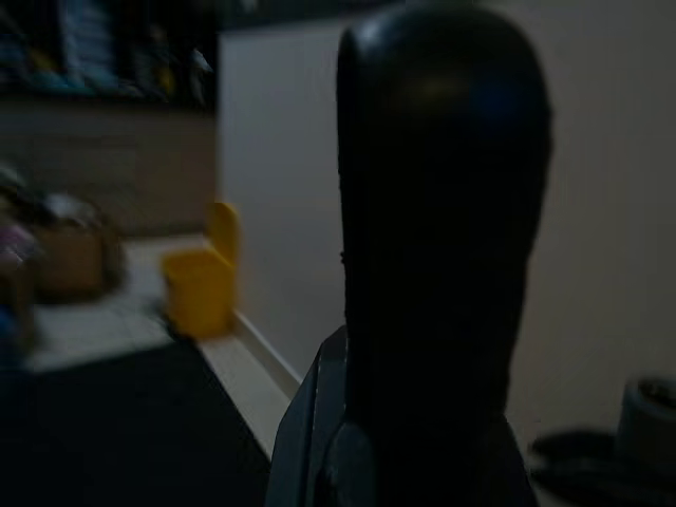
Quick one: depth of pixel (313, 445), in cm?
6.6 cm from the camera.

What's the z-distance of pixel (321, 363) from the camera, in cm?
Around 7.9 cm.

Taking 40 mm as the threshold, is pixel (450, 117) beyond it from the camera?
yep

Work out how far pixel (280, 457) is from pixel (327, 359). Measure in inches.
~0.8 in

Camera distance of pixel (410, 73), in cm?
About 5.5 cm.

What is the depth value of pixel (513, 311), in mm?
It's about 61 mm away.

